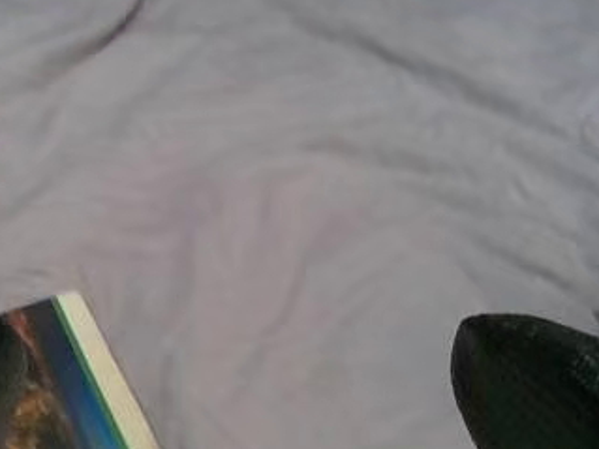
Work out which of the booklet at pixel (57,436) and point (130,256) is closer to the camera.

the booklet at pixel (57,436)

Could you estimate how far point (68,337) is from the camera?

19.4 inches

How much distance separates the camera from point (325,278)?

21.8 inches

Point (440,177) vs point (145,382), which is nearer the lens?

point (145,382)

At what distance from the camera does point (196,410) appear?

17.5 inches

